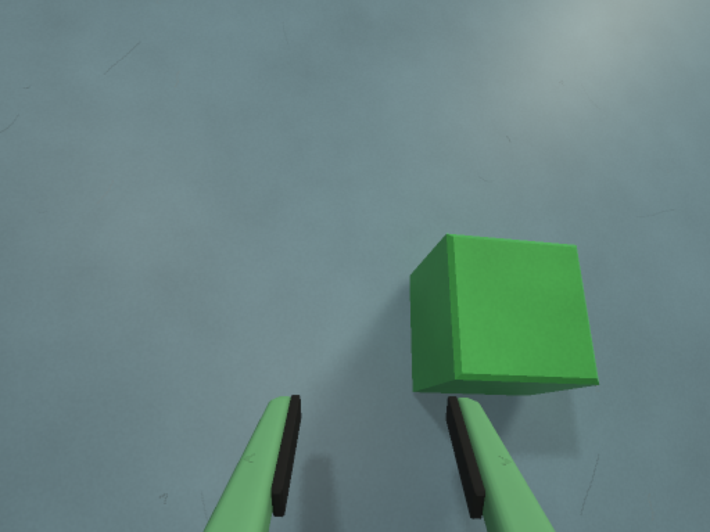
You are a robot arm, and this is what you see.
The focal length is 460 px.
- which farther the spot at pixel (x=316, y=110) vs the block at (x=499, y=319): the spot at pixel (x=316, y=110)
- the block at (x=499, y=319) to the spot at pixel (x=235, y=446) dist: 2.8 inches
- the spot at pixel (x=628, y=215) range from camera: 6.3 inches
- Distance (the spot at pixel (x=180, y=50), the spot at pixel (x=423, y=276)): 4.3 inches
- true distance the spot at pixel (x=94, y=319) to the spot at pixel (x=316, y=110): 3.6 inches
